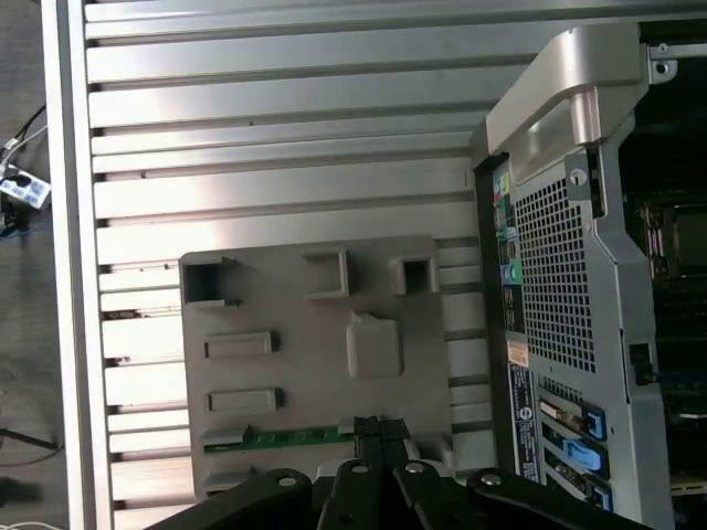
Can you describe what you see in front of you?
A grey fixture with raised holders and a thin green board sits on a ribbed metal surface, beside an open metal computer chassis, with your black gripper reaching in from the bottom.

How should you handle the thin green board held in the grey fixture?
Grip it gently by its edges and lift it straight out without bending it.

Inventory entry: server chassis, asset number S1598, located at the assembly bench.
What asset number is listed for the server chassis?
The listed asset number is S1598.

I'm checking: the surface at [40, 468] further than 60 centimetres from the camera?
yes

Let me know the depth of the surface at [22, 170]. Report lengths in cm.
approximately 117.6 centimetres

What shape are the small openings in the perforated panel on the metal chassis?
Small squares

